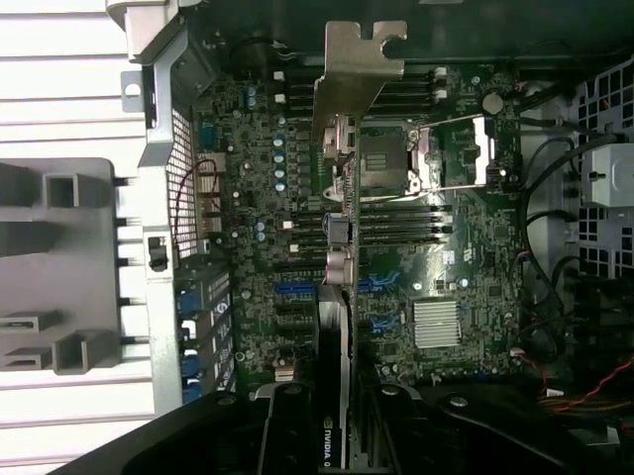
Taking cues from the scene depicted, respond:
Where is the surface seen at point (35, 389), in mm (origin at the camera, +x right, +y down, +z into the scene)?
(-283, 149, 389)

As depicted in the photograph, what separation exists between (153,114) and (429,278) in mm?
277

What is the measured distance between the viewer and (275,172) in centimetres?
35.8

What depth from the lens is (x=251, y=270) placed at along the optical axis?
1.219ft

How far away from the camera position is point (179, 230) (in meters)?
0.283

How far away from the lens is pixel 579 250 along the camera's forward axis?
0.389 meters

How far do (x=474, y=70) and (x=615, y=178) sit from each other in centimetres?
15.7

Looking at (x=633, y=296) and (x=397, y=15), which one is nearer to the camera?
(x=397, y=15)

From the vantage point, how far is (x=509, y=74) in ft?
1.211

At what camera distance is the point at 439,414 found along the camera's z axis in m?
0.098

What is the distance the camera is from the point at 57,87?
0.375 meters

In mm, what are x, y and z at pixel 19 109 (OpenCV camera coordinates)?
(-289, -129, 375)

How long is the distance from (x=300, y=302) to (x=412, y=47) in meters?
0.250

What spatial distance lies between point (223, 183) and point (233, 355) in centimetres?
16.2

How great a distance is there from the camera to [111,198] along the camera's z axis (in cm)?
37.9

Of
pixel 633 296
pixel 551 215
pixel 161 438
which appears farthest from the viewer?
pixel 551 215

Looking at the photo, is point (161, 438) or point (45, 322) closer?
point (161, 438)
